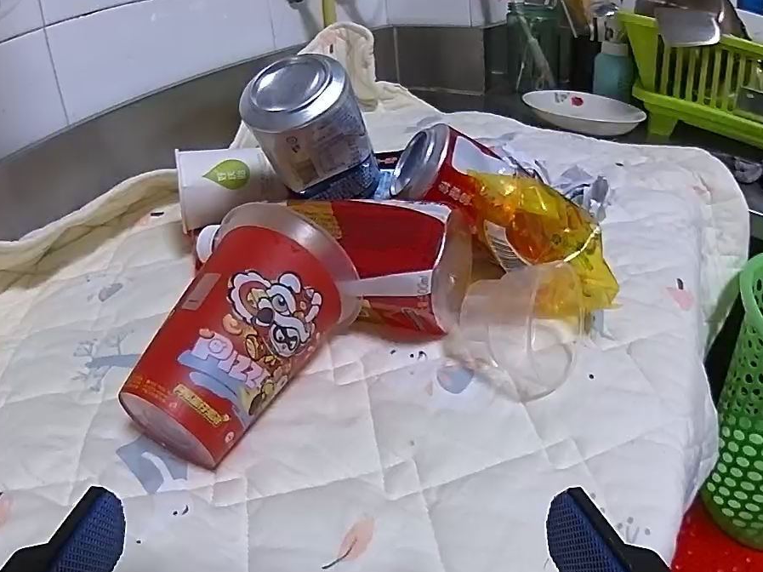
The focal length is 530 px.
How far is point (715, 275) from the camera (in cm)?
42.5
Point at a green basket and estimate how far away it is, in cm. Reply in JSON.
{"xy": [683, 84], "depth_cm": 55.6}
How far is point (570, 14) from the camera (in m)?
0.75
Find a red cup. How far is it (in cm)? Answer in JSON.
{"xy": [272, 292], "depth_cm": 24.2}
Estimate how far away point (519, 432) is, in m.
0.24
